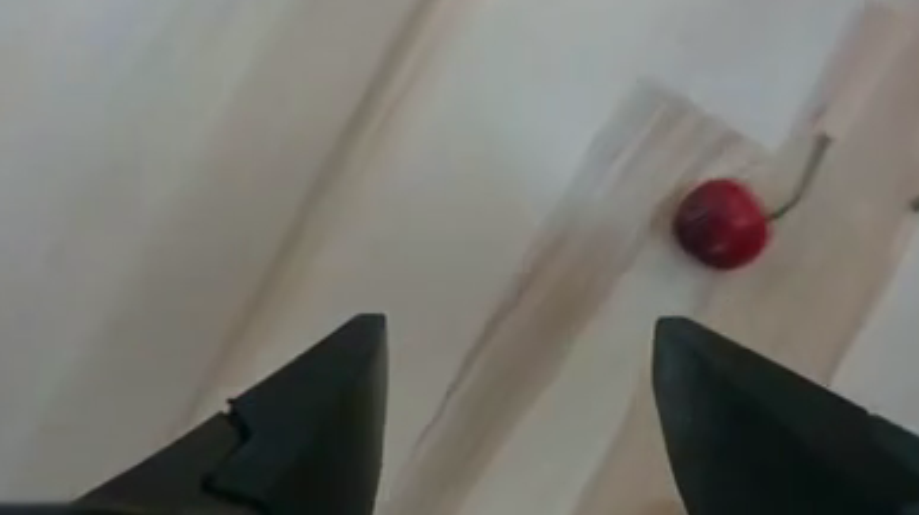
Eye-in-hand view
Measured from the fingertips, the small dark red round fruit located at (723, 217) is 95 millimetres away.
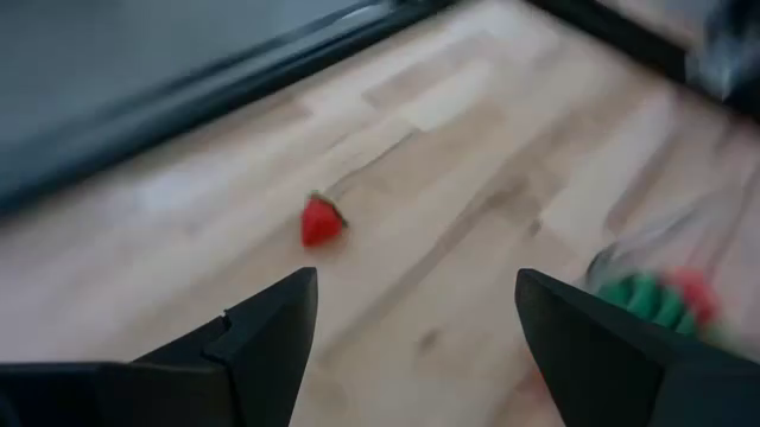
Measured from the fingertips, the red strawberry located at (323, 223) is 199 millimetres away.
